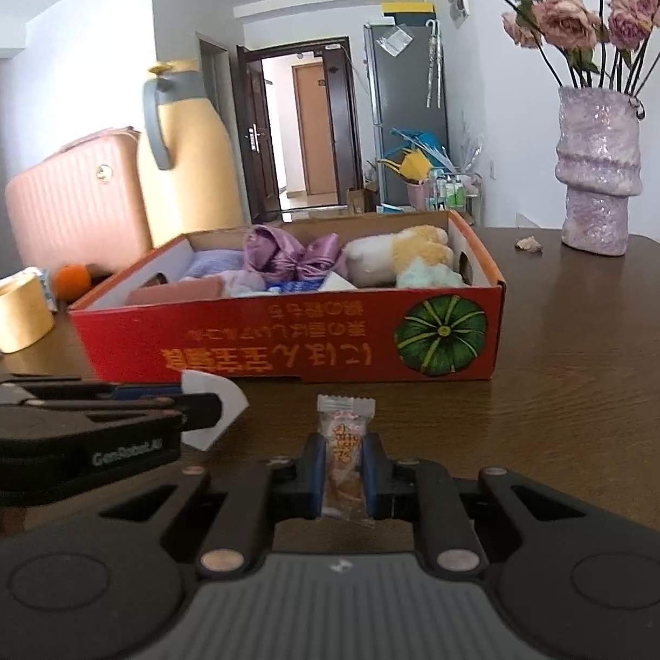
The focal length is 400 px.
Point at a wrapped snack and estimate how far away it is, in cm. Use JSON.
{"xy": [344, 445], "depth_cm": 13.4}
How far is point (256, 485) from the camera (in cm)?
8.3
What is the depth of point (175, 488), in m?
0.079
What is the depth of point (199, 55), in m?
2.655
